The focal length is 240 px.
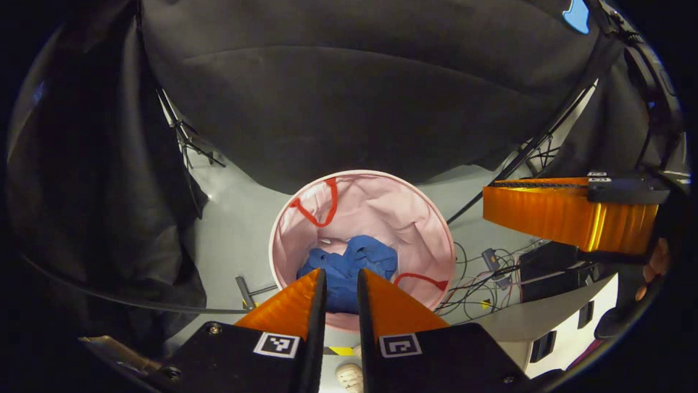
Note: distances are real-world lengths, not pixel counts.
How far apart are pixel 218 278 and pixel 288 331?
0.757 m

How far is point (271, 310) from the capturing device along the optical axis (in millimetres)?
100

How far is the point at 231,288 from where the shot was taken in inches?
25.92

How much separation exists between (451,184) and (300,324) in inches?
38.07

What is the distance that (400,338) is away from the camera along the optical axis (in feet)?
0.230

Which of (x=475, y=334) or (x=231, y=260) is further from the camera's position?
(x=231, y=260)

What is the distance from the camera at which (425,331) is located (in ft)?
0.239

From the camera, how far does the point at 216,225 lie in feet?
2.318

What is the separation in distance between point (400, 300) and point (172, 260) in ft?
2.531

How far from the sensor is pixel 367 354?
0.220 feet

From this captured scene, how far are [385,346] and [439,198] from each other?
92.9 centimetres

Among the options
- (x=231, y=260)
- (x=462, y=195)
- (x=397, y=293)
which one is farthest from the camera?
(x=462, y=195)

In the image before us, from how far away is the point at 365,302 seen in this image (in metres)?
0.112

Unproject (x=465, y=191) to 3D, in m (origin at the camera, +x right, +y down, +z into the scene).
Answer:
(0.512, -0.019, 0.926)

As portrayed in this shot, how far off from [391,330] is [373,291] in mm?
39

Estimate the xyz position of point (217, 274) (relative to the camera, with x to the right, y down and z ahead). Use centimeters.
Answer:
(-44.7, 31.3, 66.1)

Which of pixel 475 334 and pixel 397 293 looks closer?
pixel 475 334

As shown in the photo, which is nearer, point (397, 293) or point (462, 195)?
point (397, 293)

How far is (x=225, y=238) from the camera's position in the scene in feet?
2.307

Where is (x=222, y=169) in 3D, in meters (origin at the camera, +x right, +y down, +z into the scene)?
(-0.471, -0.107, 0.763)

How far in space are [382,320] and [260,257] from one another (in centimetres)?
71.4

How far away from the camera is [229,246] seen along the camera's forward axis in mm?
699

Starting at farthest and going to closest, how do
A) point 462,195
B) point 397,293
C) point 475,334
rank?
1. point 462,195
2. point 397,293
3. point 475,334
